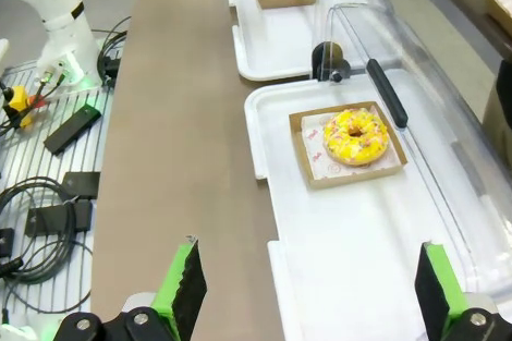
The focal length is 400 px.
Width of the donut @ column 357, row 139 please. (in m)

0.092 m

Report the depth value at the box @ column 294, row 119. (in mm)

595 mm

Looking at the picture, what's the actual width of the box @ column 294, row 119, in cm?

14.9 cm

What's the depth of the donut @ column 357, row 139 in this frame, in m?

0.555 m

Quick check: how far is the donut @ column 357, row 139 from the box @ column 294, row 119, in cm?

10.2 cm

